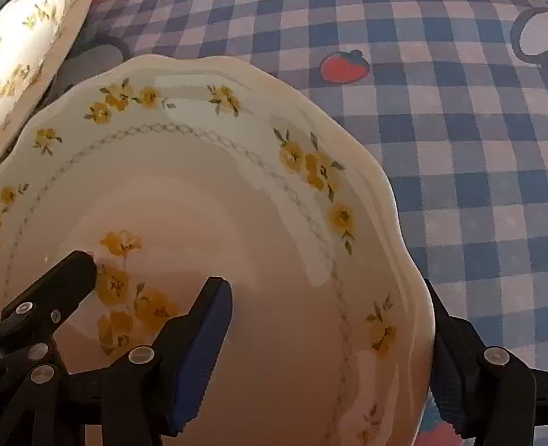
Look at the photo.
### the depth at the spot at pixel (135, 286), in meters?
I'd say 0.135 m.

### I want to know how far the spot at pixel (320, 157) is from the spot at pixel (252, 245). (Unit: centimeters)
roughly 3.9 cm

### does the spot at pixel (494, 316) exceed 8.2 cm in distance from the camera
yes

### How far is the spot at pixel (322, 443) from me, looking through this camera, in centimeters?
Roughly 9.6 cm.

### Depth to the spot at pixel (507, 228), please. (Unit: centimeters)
Close to 11.9 cm.

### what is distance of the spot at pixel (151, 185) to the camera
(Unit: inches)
Estimated at 5.4 in.

